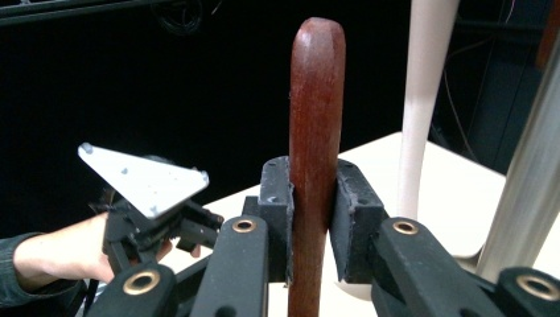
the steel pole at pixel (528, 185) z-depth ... 10.7 centimeters.
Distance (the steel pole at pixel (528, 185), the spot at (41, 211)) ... 118.5 centimeters.
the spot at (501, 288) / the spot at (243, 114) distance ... 104.9 centimeters.
